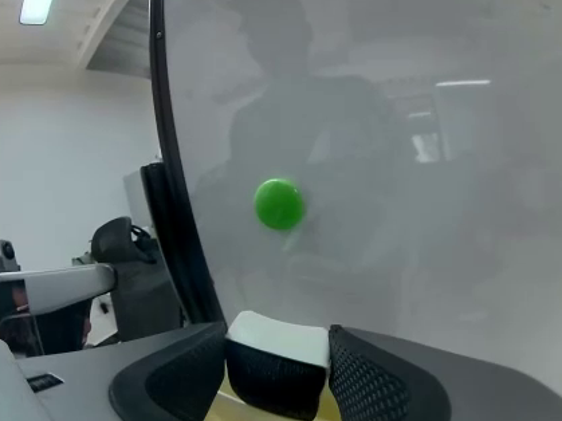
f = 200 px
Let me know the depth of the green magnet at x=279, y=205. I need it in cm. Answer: About 14.0 centimetres.
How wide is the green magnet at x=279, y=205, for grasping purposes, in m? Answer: Probably around 0.034 metres.
